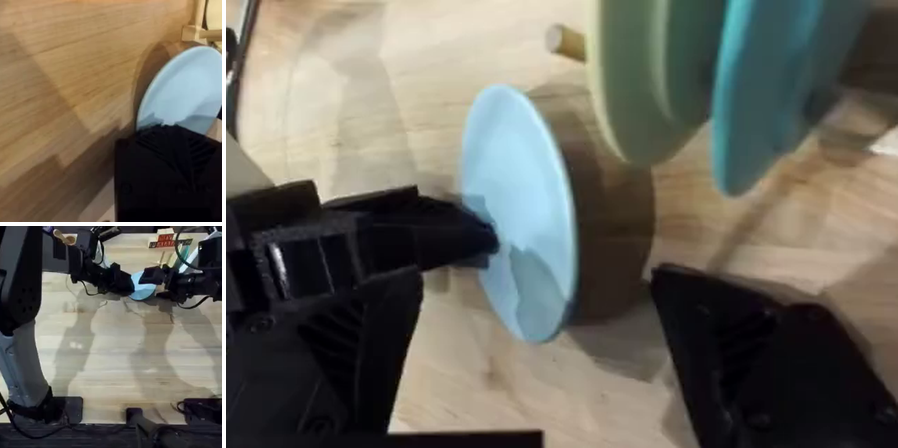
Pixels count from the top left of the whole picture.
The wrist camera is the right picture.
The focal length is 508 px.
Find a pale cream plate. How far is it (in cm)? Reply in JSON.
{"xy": [654, 70], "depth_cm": 10.1}
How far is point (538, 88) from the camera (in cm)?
24.3
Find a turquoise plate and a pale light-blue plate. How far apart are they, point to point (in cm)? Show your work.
Turquoise plate: pixel (779, 70), depth ≈ 8.2 cm
Pale light-blue plate: pixel (522, 221), depth ≈ 22.4 cm
Difference in the image plane ≈ 4.9 cm
Depth difference = 22.4 − 8.2 = 14.2 cm
Straight-line distance = √(difference in the image plane² + depth difference²) = √(4.9² + 14.2²) = 15.0 cm
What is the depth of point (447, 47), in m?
0.283
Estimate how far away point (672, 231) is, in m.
0.204
